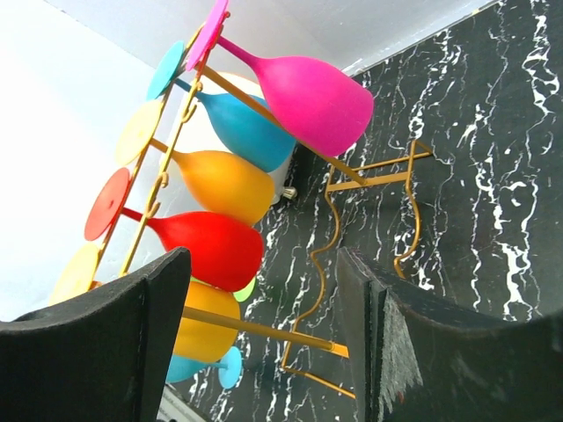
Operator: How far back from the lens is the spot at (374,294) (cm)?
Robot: It's roughly 9.6 cm from the lens.
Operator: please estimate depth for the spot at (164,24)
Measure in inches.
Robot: 29.4 in or so.
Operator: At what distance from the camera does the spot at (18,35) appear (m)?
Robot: It's 0.718 m away.
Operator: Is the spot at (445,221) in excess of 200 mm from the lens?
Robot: yes
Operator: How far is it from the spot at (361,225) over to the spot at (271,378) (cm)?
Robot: I get 28.6 cm.
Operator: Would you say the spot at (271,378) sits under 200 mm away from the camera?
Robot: no
